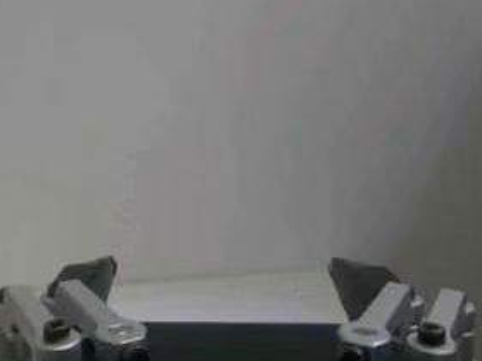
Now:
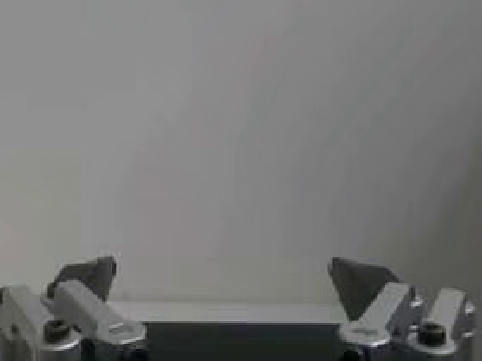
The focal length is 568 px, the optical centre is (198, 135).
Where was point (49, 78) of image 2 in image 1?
[47, 82]
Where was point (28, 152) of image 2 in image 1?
[35, 153]
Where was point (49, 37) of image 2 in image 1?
[43, 43]
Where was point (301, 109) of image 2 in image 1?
[289, 87]
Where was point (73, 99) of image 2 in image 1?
[72, 99]
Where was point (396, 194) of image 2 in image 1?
[387, 158]
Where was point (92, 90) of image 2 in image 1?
[89, 89]
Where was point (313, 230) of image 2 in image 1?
[311, 200]
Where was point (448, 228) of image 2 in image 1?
[440, 186]
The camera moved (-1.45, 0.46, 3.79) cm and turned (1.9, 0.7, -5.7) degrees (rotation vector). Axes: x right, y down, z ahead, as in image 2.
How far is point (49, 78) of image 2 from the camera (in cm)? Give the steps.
Match in image 1: (47, 82)
Lens distortion: small
With the camera's turn undone = (47, 82) rotated by (-1.9, -0.7, 5.7) degrees = (45, 86)
Shift in y = 86 - 78 = 8 px, too small to triangulate
Depth by eye ~ 64.6 cm
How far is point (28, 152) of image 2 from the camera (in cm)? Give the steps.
Match in image 1: (35, 153)
Lens distortion: small
With the camera's turn undone = (35, 153) rotated by (-1.9, -0.7, 5.7) degrees = (25, 155)
Shift in x = 25 - 28 = -3 px, too small to triangulate
Depth by eye ~ 64.7 cm
